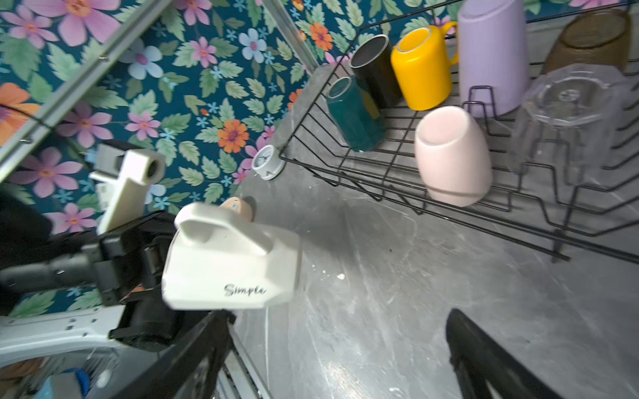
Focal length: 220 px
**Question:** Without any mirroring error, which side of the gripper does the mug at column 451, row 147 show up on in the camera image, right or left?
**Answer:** Right.

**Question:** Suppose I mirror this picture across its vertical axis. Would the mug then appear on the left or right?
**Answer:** Left.

